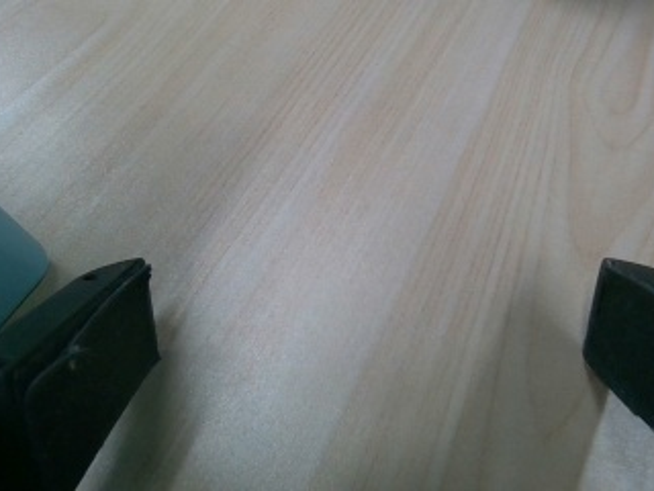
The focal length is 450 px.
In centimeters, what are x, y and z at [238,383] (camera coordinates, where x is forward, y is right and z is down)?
(9.4, -1.9, 2.9)

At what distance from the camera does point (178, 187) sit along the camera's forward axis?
4.55 inches

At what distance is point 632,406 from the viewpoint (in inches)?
3.06

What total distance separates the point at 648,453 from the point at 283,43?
0.142m

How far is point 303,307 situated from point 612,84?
0.386 ft

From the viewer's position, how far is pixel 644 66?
0.139m

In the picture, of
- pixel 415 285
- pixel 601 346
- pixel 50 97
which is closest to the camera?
pixel 601 346

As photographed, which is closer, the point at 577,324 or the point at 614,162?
the point at 577,324

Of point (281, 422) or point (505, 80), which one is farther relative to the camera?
point (505, 80)

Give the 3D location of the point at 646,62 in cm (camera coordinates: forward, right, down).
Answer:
(14.0, 10.2, -5.8)

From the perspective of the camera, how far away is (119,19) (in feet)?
0.475

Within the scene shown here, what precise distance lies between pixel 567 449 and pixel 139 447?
86 millimetres

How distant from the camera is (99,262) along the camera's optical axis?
0.106 metres

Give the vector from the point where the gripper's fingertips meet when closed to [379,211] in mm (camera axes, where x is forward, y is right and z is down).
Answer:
(1, 4, -16)

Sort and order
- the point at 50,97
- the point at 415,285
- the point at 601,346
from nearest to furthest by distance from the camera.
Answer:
the point at 601,346 → the point at 415,285 → the point at 50,97

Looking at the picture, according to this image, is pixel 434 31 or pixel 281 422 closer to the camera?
pixel 281 422

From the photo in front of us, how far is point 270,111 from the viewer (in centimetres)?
12.8

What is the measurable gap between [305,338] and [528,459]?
5.1 centimetres

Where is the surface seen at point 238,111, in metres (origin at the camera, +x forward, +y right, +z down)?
(0.128, -0.026, -0.039)

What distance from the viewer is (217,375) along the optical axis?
9.4 cm

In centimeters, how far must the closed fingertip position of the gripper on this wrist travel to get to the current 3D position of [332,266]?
1.1

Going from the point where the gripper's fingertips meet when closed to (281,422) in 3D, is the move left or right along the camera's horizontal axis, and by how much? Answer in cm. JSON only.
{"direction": "left", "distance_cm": 1.9}

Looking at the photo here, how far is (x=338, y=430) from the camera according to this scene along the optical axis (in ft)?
0.295

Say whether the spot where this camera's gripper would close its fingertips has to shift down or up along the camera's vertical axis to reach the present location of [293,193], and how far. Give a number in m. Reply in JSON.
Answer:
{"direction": "up", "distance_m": 0.021}

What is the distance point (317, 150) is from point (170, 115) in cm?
4.4

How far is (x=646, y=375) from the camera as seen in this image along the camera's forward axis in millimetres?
73

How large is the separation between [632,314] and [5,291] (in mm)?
118
